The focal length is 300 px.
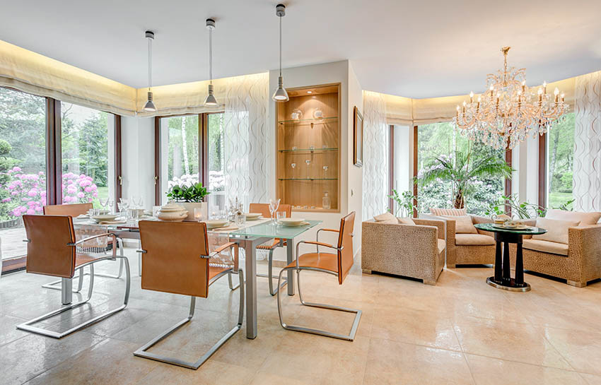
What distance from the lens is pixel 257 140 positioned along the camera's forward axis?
179 inches

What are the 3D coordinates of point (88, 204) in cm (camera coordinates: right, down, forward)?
(-243, 14, 346)

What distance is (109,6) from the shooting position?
8.59ft

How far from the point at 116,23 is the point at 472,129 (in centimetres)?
436

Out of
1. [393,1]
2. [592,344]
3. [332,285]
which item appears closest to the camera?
[592,344]

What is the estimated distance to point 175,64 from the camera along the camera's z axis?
3.98m

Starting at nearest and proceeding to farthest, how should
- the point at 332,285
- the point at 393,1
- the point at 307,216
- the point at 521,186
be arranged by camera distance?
the point at 393,1, the point at 332,285, the point at 307,216, the point at 521,186

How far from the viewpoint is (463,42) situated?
3273 mm

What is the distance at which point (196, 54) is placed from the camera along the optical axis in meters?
3.66

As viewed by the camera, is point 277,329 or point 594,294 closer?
point 277,329

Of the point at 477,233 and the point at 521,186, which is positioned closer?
the point at 477,233

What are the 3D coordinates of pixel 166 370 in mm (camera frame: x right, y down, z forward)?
(-794, 1056, 1793)

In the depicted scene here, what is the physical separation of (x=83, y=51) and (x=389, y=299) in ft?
14.4

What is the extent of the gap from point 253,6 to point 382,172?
3492 millimetres

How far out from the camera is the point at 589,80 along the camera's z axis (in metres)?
4.21

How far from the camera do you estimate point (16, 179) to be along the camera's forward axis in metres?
3.79

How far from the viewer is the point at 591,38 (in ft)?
10.4

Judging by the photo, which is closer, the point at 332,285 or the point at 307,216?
the point at 332,285

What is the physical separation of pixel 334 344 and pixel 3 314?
2766 mm

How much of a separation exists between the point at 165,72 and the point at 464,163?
4.92 metres

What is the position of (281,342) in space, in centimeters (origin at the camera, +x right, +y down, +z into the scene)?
(-14, 104, 210)

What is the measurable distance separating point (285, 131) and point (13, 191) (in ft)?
11.5

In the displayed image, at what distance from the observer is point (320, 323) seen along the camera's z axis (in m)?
2.37
